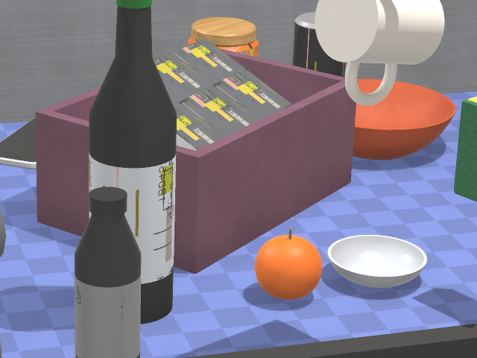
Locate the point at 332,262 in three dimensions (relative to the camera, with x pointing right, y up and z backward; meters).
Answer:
(0.089, -0.080, -1.399)

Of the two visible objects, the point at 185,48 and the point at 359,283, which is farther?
the point at 185,48

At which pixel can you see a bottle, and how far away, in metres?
(139, 151), 1.253 metres

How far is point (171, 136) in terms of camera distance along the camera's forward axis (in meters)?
1.27

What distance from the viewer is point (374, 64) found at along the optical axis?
7.422ft

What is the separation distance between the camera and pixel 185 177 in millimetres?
1386

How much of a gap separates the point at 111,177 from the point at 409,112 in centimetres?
62.6

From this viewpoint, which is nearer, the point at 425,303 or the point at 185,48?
the point at 425,303

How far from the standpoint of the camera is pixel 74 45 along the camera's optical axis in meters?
2.11

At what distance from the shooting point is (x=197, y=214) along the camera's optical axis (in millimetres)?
1392

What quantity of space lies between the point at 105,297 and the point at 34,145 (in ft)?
1.87

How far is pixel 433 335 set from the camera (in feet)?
3.47

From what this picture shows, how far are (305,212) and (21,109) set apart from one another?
688mm

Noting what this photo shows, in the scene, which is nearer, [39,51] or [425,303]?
[425,303]

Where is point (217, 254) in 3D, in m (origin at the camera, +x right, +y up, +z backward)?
(-0.021, -0.074, -1.440)

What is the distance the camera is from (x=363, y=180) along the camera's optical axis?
1655 millimetres

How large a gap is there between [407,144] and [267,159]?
0.839 ft

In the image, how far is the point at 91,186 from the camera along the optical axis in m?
1.29
